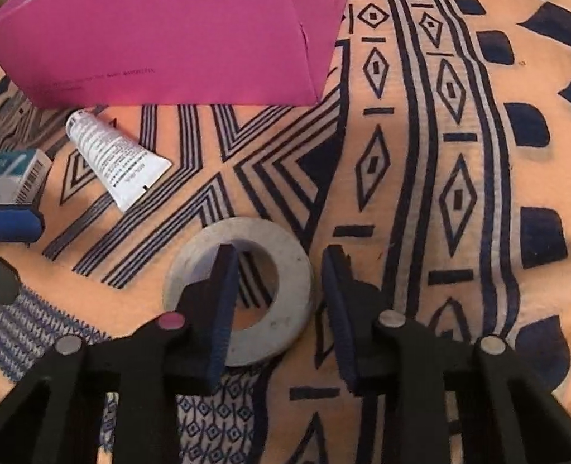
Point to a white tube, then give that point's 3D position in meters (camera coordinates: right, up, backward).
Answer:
[117,156], at (-0.094, 0.039, -0.174)

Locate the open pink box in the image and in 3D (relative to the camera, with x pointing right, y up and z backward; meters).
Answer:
(179, 24), at (-0.053, 0.100, -0.141)

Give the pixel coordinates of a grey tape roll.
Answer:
(238, 291)

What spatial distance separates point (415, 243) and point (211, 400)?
9.6 cm

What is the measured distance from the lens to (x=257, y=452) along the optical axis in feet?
0.336

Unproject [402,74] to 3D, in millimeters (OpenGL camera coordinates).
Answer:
(66, 85, -170)

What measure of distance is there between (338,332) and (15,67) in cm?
31.4

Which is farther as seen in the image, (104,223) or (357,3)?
(357,3)

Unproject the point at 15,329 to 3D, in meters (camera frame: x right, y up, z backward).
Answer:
(-0.152, -0.065, -0.148)

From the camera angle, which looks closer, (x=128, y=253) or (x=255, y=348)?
(x=255, y=348)

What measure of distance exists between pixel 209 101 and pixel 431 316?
169 millimetres

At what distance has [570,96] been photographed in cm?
13.3

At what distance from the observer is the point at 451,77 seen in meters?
0.160

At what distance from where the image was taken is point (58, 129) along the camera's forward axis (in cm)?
22.8

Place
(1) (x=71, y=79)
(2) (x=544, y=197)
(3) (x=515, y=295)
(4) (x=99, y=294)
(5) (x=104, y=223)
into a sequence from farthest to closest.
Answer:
(1) (x=71, y=79) > (5) (x=104, y=223) > (4) (x=99, y=294) > (2) (x=544, y=197) > (3) (x=515, y=295)

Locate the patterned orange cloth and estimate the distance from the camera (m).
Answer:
[542,182], 0.122 m

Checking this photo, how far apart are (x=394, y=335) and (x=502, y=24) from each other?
0.735 feet

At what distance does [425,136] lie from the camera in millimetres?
149

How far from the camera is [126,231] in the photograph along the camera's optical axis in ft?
0.537

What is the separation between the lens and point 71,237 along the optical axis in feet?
0.561

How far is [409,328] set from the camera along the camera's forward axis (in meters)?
0.079
